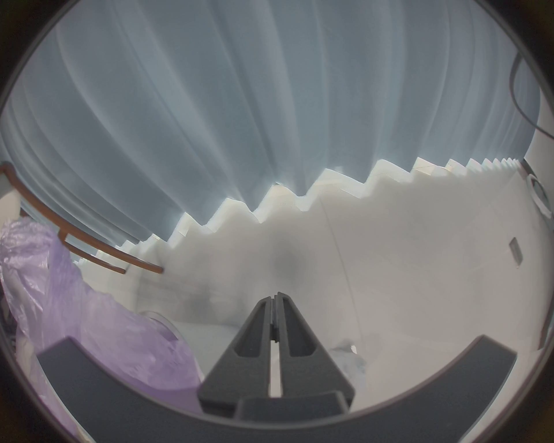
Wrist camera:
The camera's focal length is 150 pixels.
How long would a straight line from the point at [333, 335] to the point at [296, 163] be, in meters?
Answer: 0.413 meters
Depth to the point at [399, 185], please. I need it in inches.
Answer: 16.2 inches
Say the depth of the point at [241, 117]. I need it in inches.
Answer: 11.5 inches
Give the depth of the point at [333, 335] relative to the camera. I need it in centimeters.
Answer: 27.5 centimeters
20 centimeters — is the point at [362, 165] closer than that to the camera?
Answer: no
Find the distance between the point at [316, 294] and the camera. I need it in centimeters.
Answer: 33.2 centimeters
